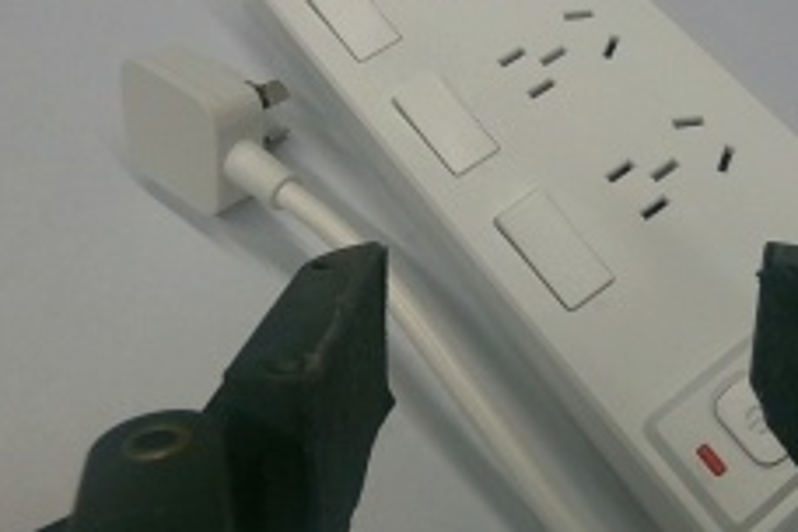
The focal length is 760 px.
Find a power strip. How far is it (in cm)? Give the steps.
Location: (603, 183)
Edge pixels: (461, 271), (701, 51)
Size in the image = sqrt((701 - 461)^2 + (271 - 51)^2) = 326 px
Actual size ≈ 8.7 cm
Distance = focal length * actual size / size in the image = 760 * 8.7 / 326 = 20.3 cm
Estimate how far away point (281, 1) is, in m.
0.21
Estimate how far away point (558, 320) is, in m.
0.17
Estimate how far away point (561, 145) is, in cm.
19.0
